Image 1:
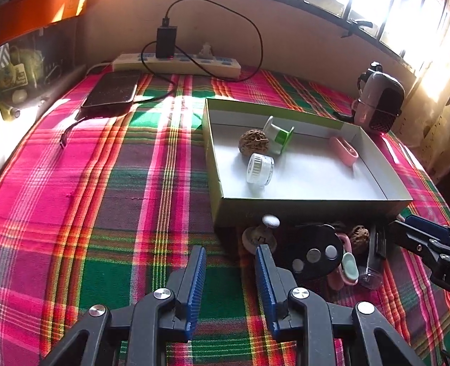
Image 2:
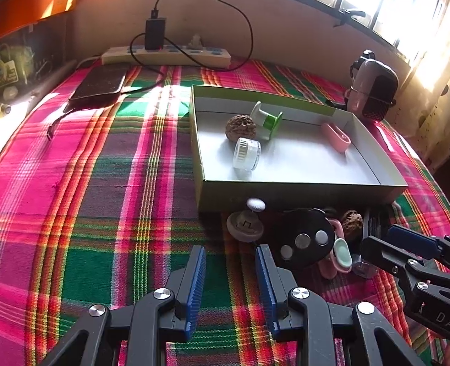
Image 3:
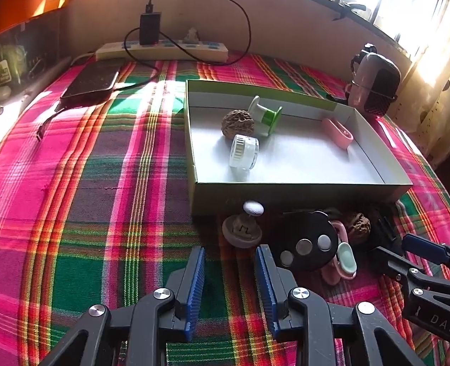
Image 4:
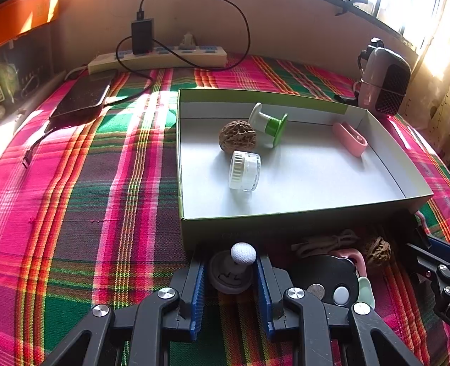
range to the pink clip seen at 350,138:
0.213 m
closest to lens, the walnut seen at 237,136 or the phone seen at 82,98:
the walnut
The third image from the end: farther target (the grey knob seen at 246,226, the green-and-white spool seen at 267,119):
the green-and-white spool
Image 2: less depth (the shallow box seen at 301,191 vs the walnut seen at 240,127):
the shallow box
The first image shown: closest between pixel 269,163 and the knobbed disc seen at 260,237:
the knobbed disc seen at 260,237
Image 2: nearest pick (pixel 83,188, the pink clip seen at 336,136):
pixel 83,188
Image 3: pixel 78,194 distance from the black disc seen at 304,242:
0.165 m
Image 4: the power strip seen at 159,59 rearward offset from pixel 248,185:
0.178 m
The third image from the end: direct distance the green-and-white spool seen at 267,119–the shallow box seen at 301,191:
0.102 m
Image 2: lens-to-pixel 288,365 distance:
0.095 m
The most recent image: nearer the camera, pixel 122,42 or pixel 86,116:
pixel 86,116
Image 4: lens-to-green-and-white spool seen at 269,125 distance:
0.189 m
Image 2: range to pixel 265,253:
0.106 m
